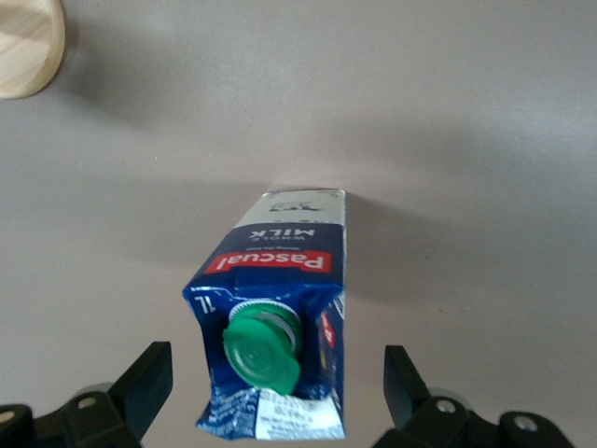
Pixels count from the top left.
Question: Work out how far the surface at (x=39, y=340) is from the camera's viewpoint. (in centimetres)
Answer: 40.5 centimetres

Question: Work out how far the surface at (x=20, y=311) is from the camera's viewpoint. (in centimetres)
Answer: 39.5 centimetres

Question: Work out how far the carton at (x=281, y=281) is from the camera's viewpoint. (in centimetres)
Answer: 14.9 centimetres

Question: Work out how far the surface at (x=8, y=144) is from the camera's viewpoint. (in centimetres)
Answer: 33.7 centimetres

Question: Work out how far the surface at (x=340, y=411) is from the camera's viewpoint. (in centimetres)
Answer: 15.0 centimetres

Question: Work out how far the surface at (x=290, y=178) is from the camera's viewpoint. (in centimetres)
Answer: 32.3 centimetres

